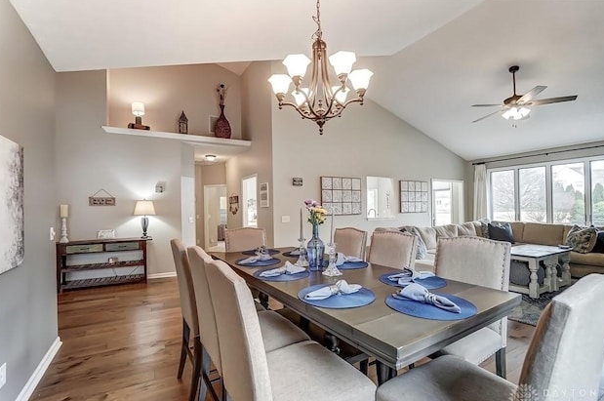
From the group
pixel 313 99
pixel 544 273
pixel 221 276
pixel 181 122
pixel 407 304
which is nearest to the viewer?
pixel 221 276

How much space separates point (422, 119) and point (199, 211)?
618cm

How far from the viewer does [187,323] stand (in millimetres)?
2141

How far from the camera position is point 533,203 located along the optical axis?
266 inches

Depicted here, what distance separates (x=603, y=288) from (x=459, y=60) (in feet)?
15.2

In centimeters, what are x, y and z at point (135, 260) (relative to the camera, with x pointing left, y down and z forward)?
(295, 106, 528)

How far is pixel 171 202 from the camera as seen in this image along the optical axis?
219 inches

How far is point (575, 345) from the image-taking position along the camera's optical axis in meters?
0.82

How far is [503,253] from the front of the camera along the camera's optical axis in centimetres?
179

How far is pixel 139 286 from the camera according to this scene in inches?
192

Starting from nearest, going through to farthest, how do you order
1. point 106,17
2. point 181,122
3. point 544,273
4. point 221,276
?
point 221,276 < point 106,17 < point 544,273 < point 181,122

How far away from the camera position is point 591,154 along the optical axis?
19.2ft

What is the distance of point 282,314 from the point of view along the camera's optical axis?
7.53 ft

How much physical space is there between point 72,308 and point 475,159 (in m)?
8.86

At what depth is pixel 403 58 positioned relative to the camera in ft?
15.8

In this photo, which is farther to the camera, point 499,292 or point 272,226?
point 272,226

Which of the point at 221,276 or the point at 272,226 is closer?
the point at 221,276

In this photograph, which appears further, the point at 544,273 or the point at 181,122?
the point at 181,122

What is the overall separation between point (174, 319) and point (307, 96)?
9.20ft

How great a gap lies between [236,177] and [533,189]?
271 inches

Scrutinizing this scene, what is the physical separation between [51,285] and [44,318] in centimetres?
32

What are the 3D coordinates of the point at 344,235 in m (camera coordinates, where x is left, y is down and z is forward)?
(-0.44, 0.36, 3.05)

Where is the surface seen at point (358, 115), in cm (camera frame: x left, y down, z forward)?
(-117, -175, 614)
